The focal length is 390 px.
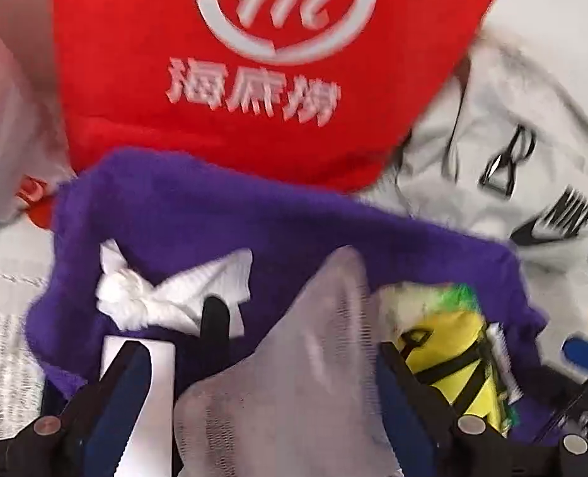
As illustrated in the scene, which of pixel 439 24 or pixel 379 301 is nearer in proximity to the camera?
pixel 439 24

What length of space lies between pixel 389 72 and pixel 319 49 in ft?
0.147

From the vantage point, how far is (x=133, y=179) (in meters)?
0.214

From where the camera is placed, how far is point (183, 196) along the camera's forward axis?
0.748 feet

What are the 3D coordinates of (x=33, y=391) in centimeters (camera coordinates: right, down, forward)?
(-13.6, 8.1, 15.9)

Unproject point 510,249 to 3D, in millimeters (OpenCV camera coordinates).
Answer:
(194, 9, 308)

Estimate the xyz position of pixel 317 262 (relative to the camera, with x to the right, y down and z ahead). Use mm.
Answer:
(16, 16, 264)

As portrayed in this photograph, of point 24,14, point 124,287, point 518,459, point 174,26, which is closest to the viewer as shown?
point 518,459

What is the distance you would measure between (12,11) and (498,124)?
0.392m

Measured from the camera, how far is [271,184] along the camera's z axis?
24.5 cm

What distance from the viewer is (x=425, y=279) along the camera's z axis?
291mm

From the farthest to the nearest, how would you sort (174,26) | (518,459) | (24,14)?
(24,14) > (174,26) > (518,459)

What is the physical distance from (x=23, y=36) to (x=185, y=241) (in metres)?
0.220

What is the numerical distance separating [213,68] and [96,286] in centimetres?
13.0

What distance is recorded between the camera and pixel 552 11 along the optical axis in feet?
0.988

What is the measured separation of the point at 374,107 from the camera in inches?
8.88

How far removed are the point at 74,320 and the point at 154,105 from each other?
0.414 ft

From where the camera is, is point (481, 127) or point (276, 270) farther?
point (481, 127)

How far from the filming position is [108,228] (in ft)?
0.654

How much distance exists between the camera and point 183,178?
0.226 meters

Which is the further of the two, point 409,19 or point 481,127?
point 481,127

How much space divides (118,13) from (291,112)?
113 mm

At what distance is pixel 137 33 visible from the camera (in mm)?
161
